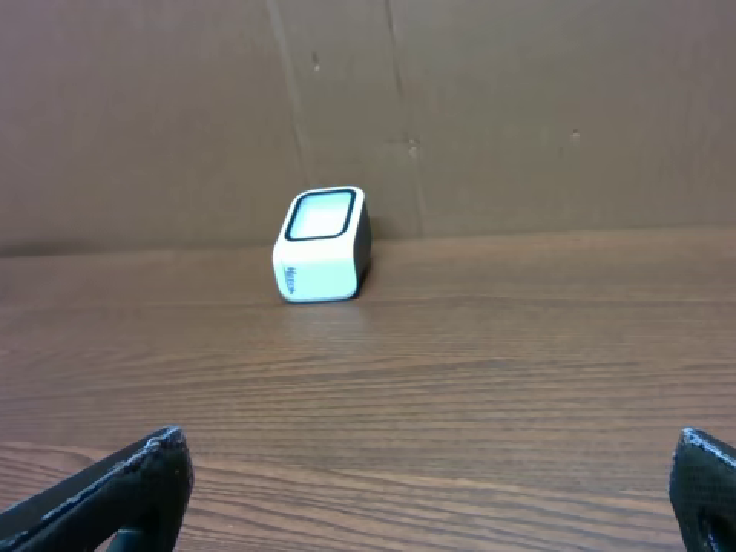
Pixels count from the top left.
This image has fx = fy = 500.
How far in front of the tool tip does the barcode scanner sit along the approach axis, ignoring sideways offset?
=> 16.4 inches
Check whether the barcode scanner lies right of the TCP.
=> no
